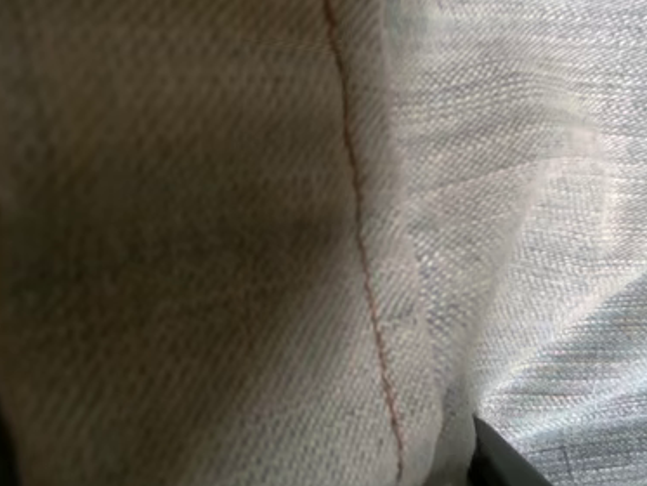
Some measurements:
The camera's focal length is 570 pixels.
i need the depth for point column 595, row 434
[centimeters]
about 14.0 centimeters
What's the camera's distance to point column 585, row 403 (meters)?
about 0.136 meters
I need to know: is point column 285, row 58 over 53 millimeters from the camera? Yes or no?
yes
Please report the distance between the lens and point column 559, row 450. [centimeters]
about 13.7 centimeters
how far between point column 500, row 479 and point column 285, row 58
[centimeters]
about 6.0 centimeters
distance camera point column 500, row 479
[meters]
about 0.070 meters
